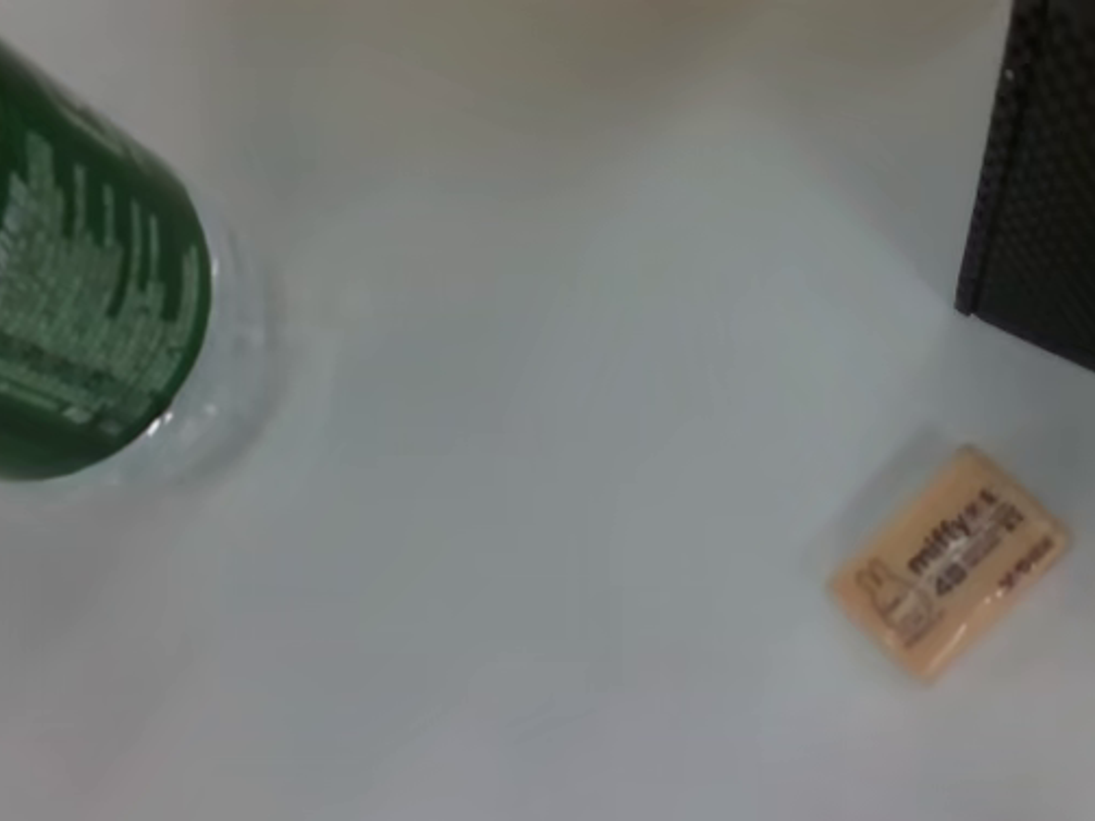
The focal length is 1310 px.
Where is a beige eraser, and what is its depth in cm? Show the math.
Position in the image: (954, 560)
Endpoints: (875, 639), (1024, 490)
Span in the image = sqrt((1024 - 875)^2 + (639 - 490)^2) = 211 px
Real span ≈ 3.2 cm
Distance from the camera = focal length * real span / span in the image = 1310 * 3.2 / 211 = 19.9 cm
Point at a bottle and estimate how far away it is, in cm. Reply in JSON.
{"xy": [103, 305], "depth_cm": 18.5}
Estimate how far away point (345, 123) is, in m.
0.244
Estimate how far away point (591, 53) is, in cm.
23.8
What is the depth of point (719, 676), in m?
0.218
